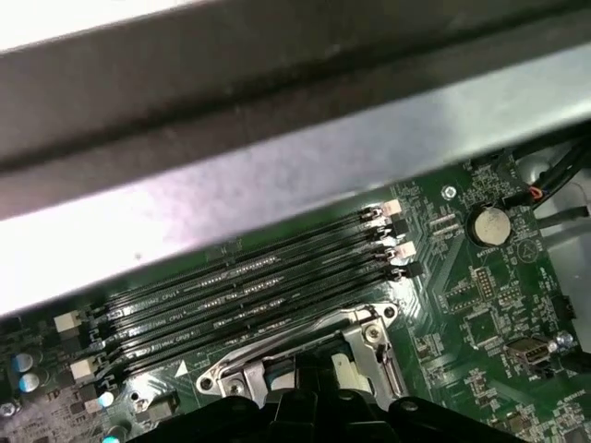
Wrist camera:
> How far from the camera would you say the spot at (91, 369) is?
Around 14.8 cm.
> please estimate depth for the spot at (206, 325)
Around 17.0 cm.
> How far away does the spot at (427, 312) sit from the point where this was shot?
Around 18.6 cm.
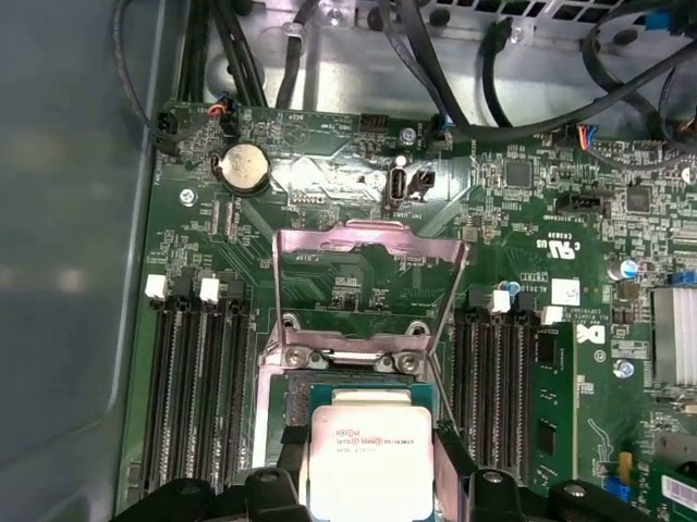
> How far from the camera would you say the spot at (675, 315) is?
Around 18.2 cm.
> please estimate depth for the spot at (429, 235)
Around 19.1 cm.
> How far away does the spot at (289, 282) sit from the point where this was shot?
Around 18.5 cm.
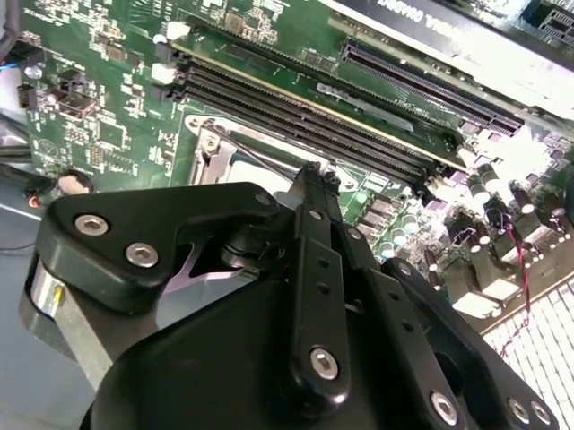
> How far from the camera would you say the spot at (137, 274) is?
Around 6.8 cm.
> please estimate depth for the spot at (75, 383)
Around 19.5 cm.
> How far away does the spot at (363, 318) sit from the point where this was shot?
Around 8.9 cm.
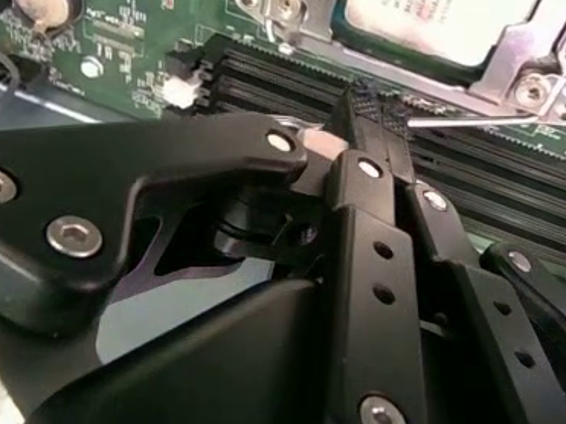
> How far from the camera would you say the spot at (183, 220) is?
Around 10.8 cm.
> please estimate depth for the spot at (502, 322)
Around 8.9 cm.
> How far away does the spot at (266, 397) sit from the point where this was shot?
Around 6.9 cm.
